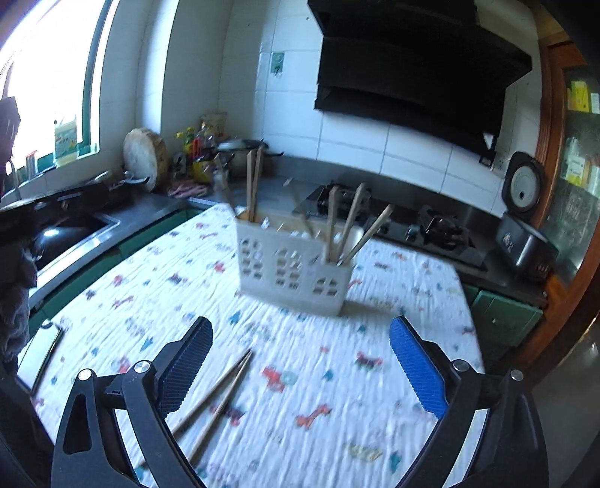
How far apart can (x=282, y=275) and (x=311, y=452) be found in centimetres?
25.8

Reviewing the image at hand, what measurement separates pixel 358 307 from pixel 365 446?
0.828ft

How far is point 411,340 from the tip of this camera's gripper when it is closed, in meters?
0.064

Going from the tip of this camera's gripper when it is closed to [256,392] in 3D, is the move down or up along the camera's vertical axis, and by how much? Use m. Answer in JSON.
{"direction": "down", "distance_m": 0.138}

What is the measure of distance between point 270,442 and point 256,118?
4.371 ft

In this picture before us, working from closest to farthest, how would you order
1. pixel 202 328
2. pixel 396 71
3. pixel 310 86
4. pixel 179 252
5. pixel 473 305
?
1. pixel 202 328
2. pixel 179 252
3. pixel 473 305
4. pixel 396 71
5. pixel 310 86

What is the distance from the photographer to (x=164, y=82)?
70.0cm

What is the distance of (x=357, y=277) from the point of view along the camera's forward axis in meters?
0.489

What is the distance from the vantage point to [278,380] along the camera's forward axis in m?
0.276

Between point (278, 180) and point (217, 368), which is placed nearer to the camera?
point (217, 368)

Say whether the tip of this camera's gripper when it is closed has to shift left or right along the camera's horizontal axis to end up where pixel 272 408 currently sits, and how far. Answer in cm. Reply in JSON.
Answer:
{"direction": "left", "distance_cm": 3.4}

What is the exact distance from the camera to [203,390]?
244mm

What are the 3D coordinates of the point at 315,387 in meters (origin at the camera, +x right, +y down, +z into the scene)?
(0.022, 0.174, 0.270)

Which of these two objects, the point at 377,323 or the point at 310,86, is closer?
the point at 377,323

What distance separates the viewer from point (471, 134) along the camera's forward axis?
724 mm

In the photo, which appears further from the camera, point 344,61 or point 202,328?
point 344,61

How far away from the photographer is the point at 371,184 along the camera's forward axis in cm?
106.1

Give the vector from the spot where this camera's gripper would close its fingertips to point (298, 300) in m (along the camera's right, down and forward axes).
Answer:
(-0.002, 0.038, 0.248)

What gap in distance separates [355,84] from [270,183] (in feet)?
2.040

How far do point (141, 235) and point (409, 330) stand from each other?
33.00 inches

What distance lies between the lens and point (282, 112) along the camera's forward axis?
1040 millimetres

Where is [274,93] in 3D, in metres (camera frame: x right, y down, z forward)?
(-0.128, -0.854, 0.993)

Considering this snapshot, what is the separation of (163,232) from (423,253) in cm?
92.6

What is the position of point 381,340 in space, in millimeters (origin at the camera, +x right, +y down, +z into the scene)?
(136, 139, 347)

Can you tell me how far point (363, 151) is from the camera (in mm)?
1016

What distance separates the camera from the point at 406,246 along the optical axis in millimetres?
697

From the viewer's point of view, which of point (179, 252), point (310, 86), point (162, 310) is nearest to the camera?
point (162, 310)
